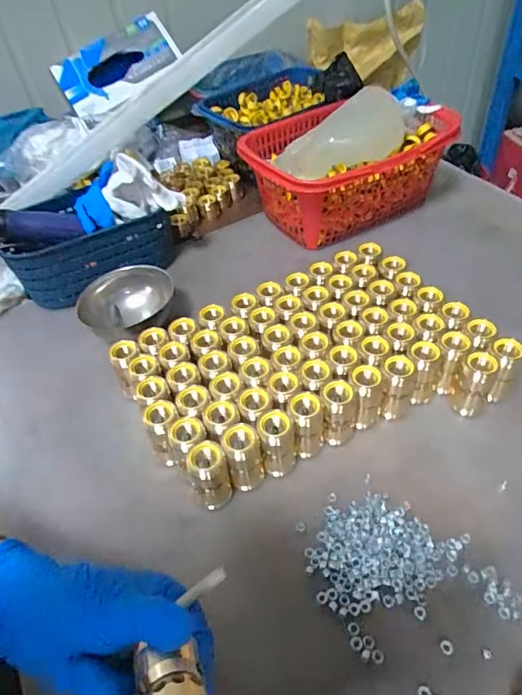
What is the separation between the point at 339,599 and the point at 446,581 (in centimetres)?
8.2

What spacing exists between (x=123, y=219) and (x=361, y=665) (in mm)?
532

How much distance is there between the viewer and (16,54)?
816mm

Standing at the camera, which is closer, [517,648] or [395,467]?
[517,648]

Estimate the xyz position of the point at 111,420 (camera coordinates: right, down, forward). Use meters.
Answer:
(-0.157, 0.077, 0.501)

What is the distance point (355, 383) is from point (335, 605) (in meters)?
0.180

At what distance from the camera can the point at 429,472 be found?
0.422m

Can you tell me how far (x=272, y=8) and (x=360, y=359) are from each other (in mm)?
422

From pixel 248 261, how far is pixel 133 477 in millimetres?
350

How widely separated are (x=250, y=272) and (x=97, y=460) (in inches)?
13.00

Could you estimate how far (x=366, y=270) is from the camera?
0.537m

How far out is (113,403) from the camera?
0.513m

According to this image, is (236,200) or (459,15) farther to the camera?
(459,15)

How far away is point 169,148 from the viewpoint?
35.21 inches

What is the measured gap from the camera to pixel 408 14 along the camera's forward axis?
37.82 inches

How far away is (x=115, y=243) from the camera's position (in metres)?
0.595

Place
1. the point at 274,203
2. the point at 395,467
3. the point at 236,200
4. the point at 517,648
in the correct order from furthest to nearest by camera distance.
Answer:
the point at 236,200 → the point at 274,203 → the point at 395,467 → the point at 517,648

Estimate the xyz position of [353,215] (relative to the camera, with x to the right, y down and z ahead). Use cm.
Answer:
(12.4, -17.6, 64.0)

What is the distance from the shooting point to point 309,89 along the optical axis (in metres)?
0.844

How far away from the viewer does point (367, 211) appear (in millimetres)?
644

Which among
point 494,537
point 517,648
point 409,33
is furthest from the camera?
point 409,33

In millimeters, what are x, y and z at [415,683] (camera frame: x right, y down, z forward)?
(102, 223, 318)

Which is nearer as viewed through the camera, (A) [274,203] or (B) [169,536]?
(B) [169,536]
